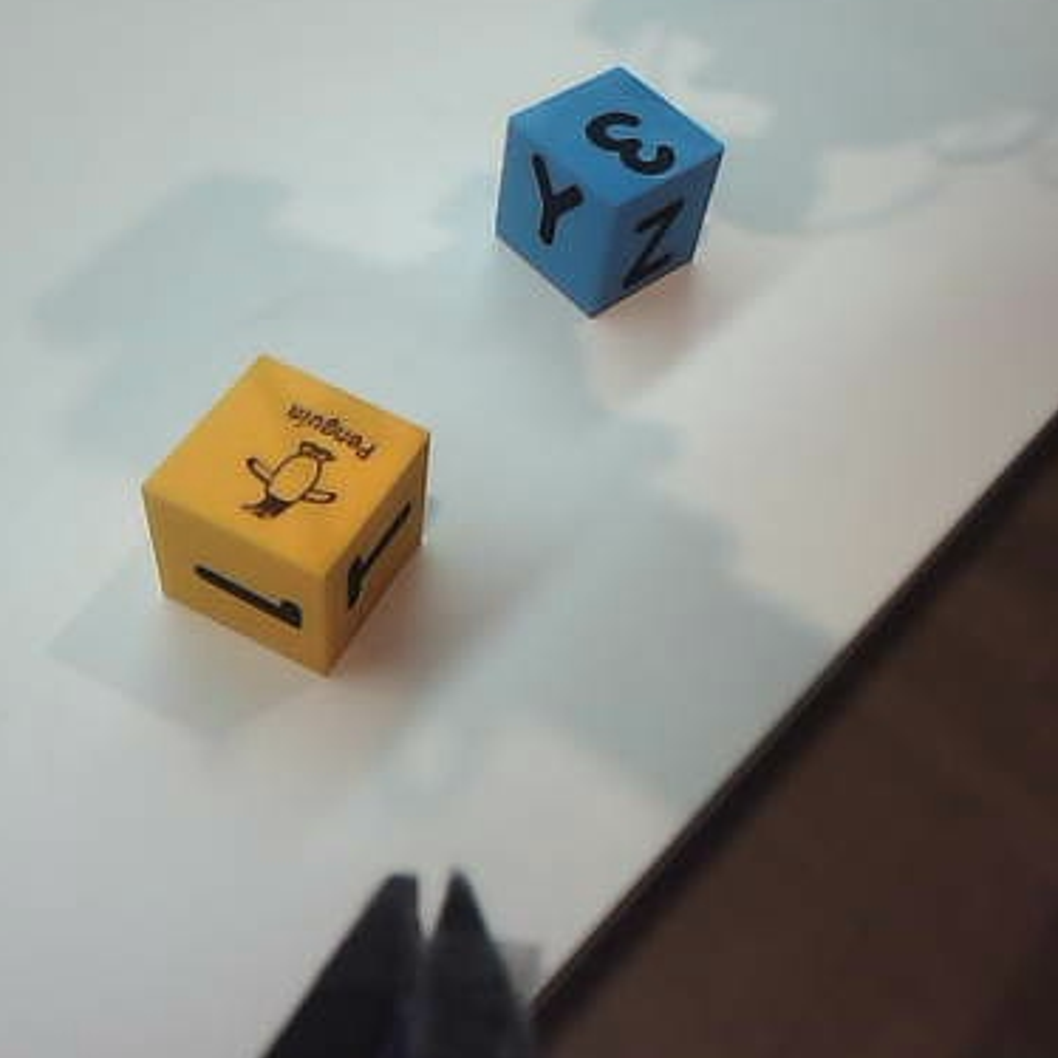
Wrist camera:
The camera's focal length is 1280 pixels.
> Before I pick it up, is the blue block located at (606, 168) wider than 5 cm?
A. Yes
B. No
A
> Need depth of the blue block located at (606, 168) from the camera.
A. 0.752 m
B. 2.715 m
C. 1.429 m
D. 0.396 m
D
